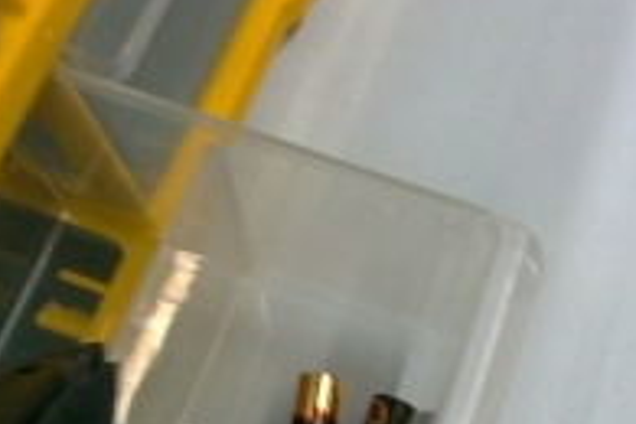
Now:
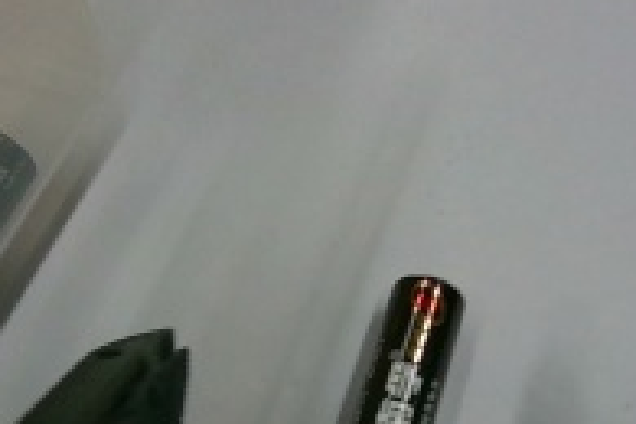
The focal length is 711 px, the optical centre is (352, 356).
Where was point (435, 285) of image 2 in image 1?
out of view
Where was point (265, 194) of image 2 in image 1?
[514, 387]
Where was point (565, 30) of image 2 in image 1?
out of view
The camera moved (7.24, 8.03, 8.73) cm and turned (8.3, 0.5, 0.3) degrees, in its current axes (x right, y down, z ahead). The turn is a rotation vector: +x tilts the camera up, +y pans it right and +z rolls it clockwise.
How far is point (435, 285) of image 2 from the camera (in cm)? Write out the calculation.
In image 1: out of view, so can't triangulate
Depth by eye: about 12.7 cm
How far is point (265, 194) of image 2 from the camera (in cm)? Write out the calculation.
In image 1: (514, 387)
Lens distortion: small
Corrected for the turn = (514, 387) rotated by (-8.3, -0.5, -0.3) degrees = (511, 491)
Disparity in y = 491 - 194 = 297 px
Pixels from centre = 491 - 356 = 135 px
Depth = (focal length * move down - pixels from centre * move ahead) / disparity = (711 * 8.03 - 135 * 8.73) / 297 = (5709.33 - 1178.55) / 297 = 4530.78 / 297 = 15.3 cm
